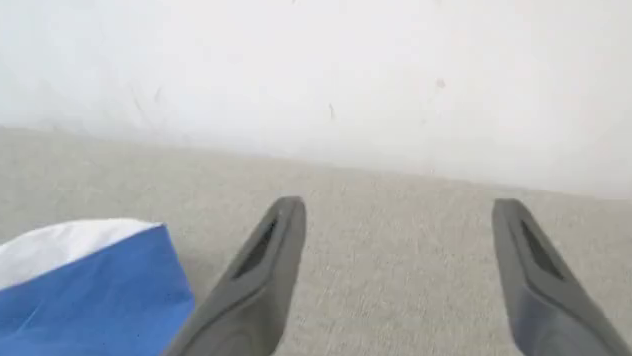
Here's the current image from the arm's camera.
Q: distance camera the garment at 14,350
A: 9.0 in
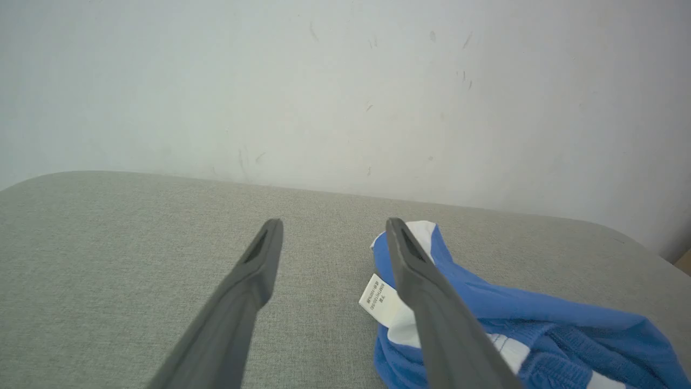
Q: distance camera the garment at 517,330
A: 6.5 in
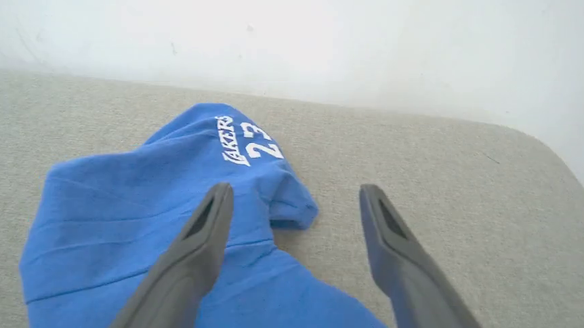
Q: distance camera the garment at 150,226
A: 7.9 in
